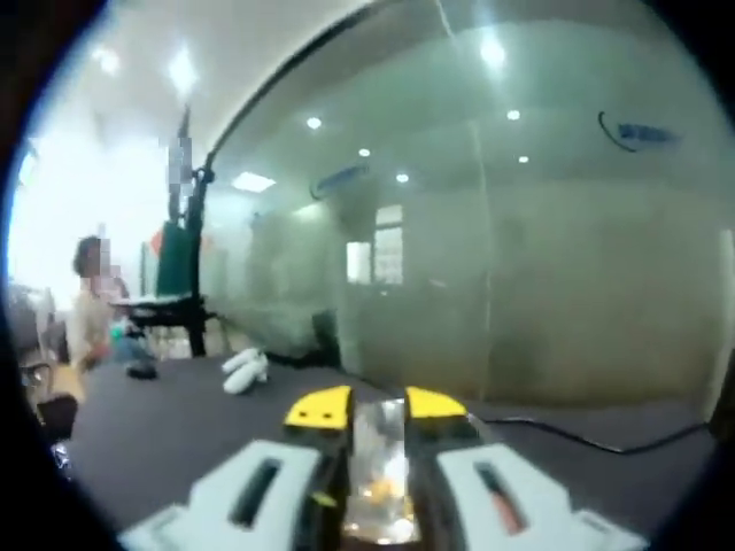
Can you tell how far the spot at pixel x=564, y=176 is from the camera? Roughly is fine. It's roughly 32 centimeters from the lens.
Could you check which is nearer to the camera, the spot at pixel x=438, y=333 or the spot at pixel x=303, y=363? The spot at pixel x=438, y=333 is nearer.
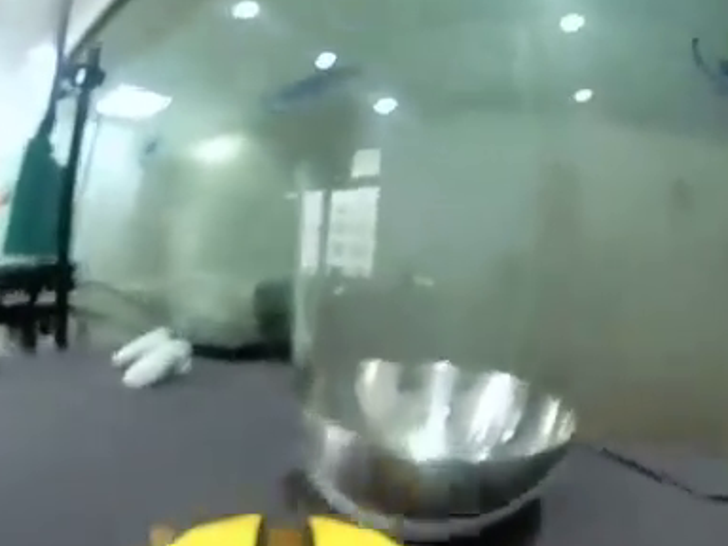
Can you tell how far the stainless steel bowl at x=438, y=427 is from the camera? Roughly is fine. It's roughly 30 centimeters from the lens.
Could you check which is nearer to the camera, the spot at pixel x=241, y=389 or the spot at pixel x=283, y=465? The spot at pixel x=283, y=465 is nearer.
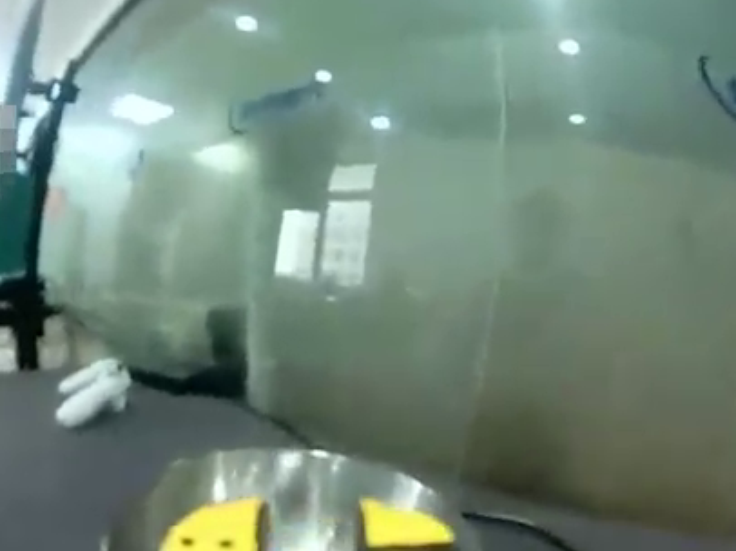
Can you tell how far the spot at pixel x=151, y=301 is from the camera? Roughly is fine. It's roughly 86 centimeters from the lens.
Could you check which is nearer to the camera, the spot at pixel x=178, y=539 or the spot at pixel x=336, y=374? The spot at pixel x=178, y=539 is nearer.
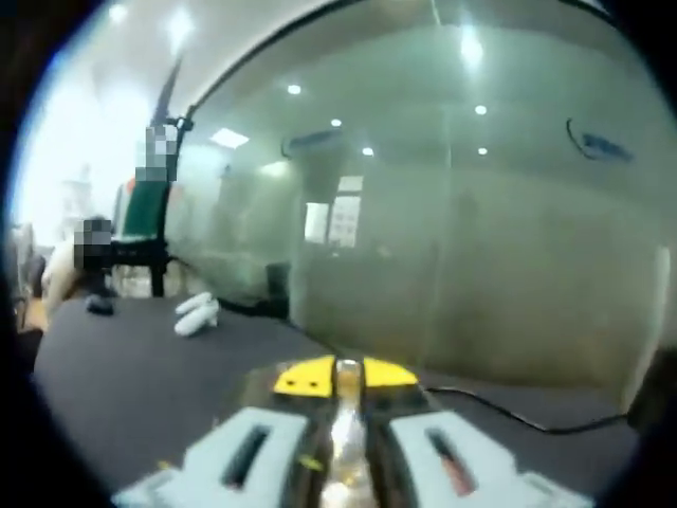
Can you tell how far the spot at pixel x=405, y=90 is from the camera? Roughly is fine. It's roughly 44 centimeters from the lens.
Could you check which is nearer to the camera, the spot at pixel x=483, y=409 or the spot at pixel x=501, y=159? The spot at pixel x=483, y=409 is nearer.
